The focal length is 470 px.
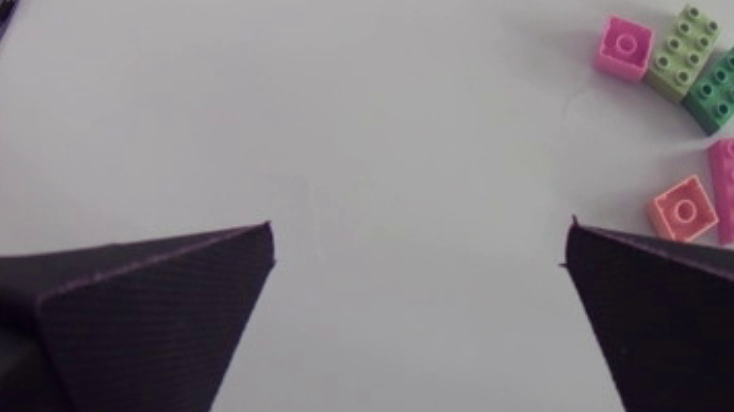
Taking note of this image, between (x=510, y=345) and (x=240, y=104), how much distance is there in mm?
243

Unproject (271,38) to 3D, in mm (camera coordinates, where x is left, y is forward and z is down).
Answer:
(74, 332, -123)

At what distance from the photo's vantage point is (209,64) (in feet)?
1.126

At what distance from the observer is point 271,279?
298mm

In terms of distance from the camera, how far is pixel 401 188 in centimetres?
28.5

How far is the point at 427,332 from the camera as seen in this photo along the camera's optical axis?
26.7 cm

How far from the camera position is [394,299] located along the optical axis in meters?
0.275

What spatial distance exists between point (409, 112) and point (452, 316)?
0.423ft

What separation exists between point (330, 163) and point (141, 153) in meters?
0.167

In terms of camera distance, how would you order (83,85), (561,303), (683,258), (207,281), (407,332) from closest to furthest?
(683,258)
(207,281)
(561,303)
(407,332)
(83,85)

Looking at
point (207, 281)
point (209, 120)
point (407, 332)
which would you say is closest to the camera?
point (207, 281)

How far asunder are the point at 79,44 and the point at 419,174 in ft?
1.252

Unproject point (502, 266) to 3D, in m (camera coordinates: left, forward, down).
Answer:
(-0.076, 0.261, 0.037)

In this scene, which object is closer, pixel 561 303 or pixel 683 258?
pixel 683 258

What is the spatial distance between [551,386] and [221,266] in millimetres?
219

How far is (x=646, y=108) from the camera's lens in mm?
249

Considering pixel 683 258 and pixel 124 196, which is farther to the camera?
pixel 124 196

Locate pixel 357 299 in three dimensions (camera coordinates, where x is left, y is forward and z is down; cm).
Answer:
(0.6, 28.1, 5.7)

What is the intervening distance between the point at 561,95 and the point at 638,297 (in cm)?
21.7

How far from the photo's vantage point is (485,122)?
0.277 meters

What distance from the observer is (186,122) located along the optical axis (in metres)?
0.339

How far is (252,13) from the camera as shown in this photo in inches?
13.44

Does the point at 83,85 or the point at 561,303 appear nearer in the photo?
the point at 561,303
